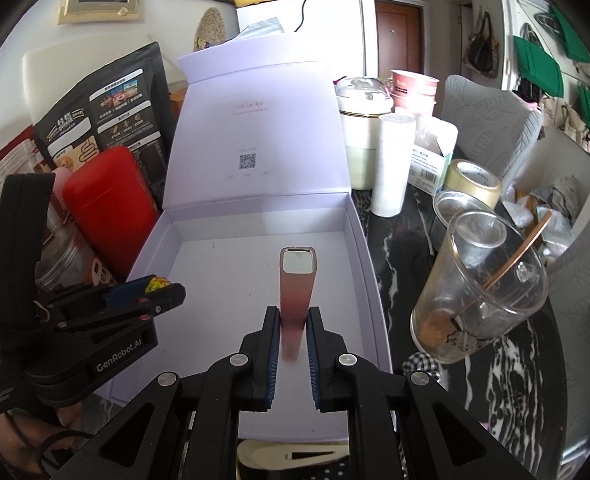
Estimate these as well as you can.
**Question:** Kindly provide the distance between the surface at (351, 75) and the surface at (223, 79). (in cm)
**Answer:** distance from the surface at (351, 75) to the surface at (223, 79) is roughly 65.0 cm

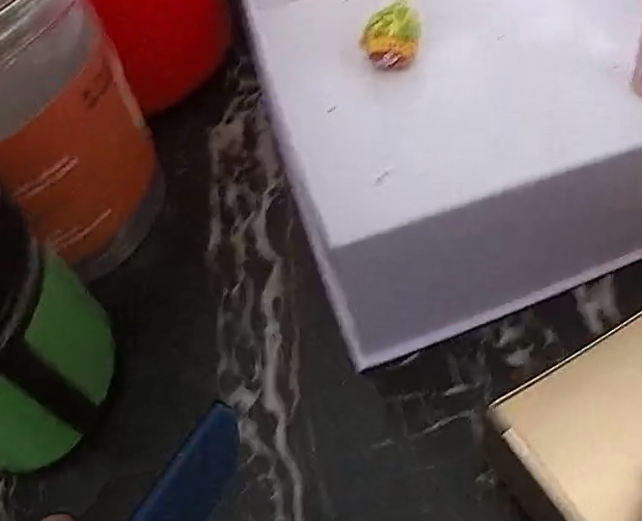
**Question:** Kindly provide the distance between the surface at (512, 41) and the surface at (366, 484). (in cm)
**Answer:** distance from the surface at (512, 41) to the surface at (366, 484) is roughly 21.0 cm

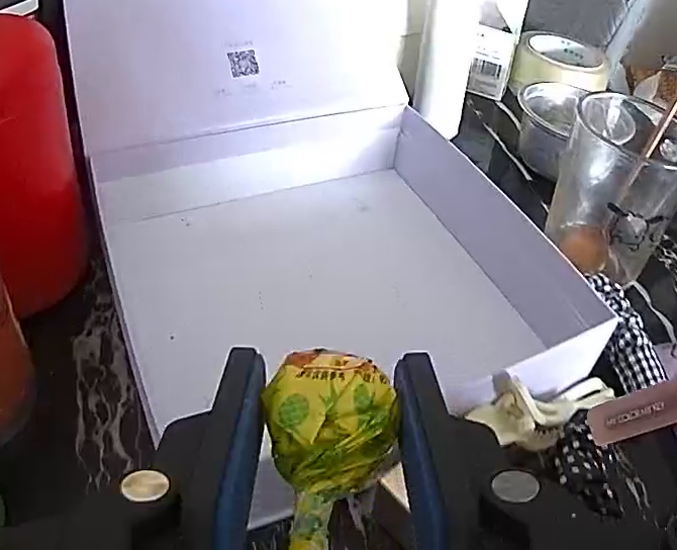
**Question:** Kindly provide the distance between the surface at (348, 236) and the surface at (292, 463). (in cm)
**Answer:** distance from the surface at (348, 236) to the surface at (292, 463) is roughly 30.0 cm

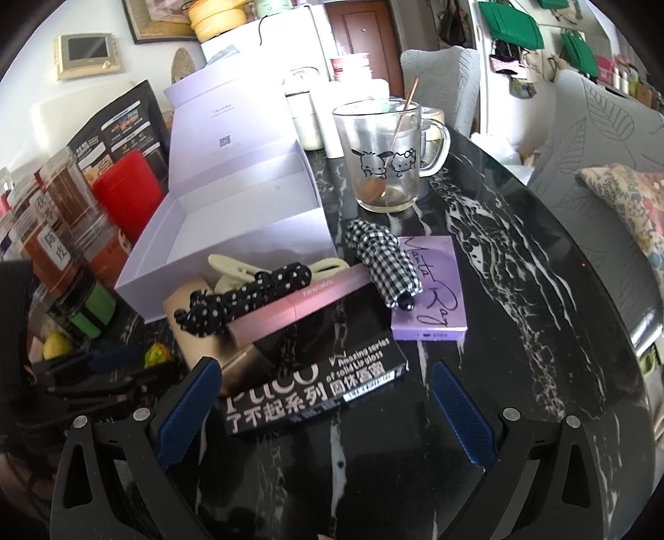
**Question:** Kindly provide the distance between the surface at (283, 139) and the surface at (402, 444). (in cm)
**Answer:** distance from the surface at (283, 139) to the surface at (402, 444) is roughly 38.3 cm

